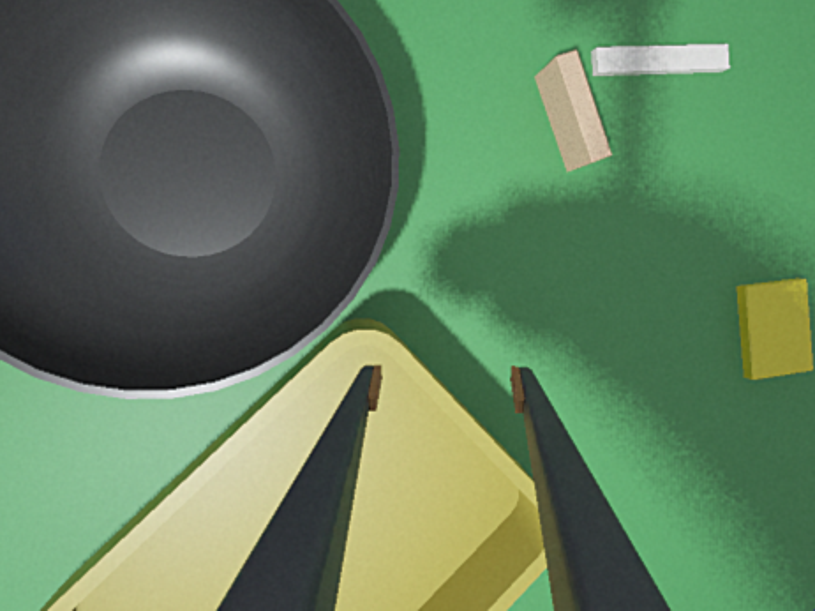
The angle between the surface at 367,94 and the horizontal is 65 deg.
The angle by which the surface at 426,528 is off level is 0 deg.
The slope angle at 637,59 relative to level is 0 deg.
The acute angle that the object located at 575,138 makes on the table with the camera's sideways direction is 69 deg.
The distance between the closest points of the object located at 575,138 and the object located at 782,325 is 11.7cm.
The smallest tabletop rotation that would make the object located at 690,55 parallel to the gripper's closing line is 6 deg.
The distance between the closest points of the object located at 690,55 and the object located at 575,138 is 2.2cm.
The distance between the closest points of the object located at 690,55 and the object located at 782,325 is 12.4cm.
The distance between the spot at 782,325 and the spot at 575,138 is 16.8cm.
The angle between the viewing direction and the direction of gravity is 8 deg.
